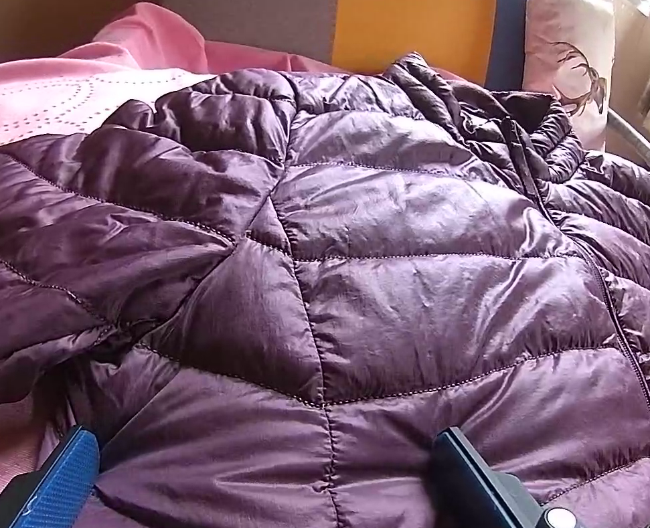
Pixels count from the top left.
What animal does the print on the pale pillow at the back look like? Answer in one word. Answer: Deer
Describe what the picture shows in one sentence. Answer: A shiny purple quilted jacket lies spread out on a pink and white fabric, with a printed pillow behind it and two gripper fingers in the foreground.
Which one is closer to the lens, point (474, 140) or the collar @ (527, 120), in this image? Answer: point (474, 140)
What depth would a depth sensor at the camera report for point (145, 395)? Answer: 4.0 in
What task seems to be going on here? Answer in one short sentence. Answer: The gripper seems to be about to handle or fold a jacket.
